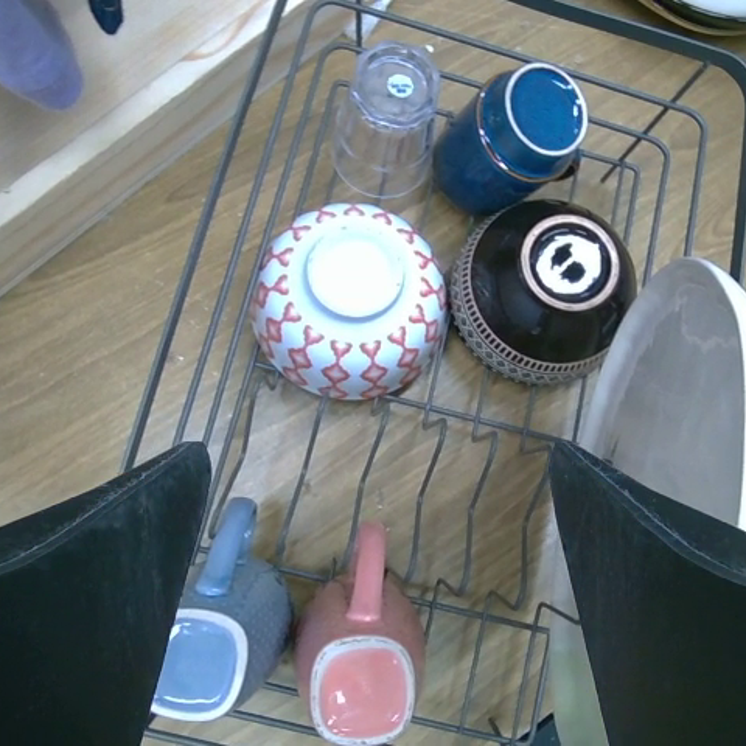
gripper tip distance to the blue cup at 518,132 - 22.4 cm
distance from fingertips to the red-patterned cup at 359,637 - 13.6 cm
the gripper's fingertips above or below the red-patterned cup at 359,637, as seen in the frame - above
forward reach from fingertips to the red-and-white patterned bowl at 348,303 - 14.5 cm
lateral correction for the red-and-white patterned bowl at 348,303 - 2.1 cm to the left
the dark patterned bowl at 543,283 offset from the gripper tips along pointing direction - 16.0 cm
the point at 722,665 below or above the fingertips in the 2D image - below
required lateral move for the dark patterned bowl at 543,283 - right
